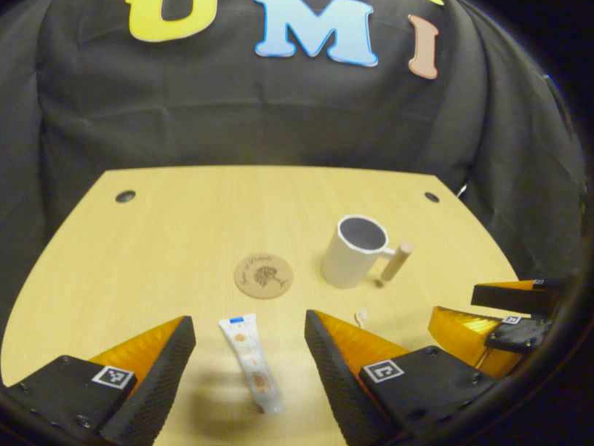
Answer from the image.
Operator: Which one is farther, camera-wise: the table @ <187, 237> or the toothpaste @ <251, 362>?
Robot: The table
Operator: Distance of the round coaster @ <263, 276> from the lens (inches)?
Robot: Approximately 15.3in
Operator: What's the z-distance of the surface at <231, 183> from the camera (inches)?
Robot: Approximately 24.8in
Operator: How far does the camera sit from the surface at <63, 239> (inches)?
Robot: Approximately 12.8in
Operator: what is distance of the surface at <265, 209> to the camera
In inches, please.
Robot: Approximately 21.7in
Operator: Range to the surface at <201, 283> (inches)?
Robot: Approximately 13.8in
